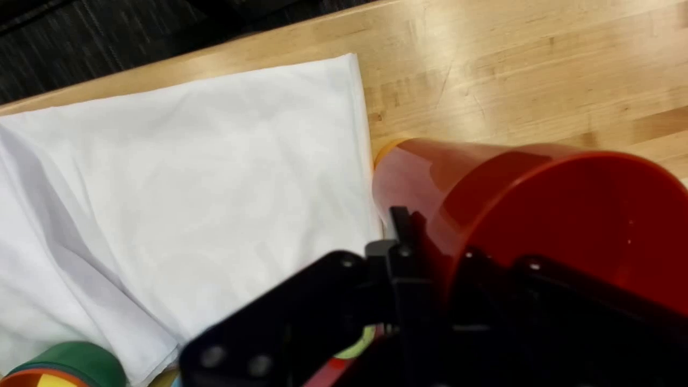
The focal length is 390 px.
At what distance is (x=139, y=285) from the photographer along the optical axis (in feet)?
1.39

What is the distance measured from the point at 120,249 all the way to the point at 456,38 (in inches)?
16.08

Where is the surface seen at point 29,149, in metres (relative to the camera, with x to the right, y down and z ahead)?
(-0.308, -0.043, 0.386)

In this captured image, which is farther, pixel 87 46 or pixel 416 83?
pixel 87 46

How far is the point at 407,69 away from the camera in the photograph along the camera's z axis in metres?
0.40

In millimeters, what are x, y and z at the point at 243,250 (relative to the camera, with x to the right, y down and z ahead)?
(-109, 62, 427)

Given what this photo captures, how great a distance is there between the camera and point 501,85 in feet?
1.34

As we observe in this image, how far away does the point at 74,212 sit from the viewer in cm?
40.1

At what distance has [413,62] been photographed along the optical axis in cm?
39.8

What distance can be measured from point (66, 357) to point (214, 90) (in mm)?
314

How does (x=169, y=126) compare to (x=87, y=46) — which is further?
(x=87, y=46)

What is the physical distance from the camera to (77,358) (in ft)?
1.35

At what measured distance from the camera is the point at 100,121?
386mm

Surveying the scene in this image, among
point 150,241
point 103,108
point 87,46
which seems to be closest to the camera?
point 103,108

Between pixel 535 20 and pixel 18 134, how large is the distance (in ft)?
1.71

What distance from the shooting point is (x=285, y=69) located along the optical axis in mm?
386

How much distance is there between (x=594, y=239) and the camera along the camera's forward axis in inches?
6.93

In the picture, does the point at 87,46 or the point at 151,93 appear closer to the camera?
the point at 151,93

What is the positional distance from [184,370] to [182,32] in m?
1.51

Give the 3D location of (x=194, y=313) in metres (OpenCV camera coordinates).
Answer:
(-0.166, 0.133, 0.438)

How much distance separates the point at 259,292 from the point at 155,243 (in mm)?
123

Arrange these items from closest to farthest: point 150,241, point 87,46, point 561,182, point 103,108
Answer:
point 561,182, point 103,108, point 150,241, point 87,46

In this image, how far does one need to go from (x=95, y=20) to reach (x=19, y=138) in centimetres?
124.0
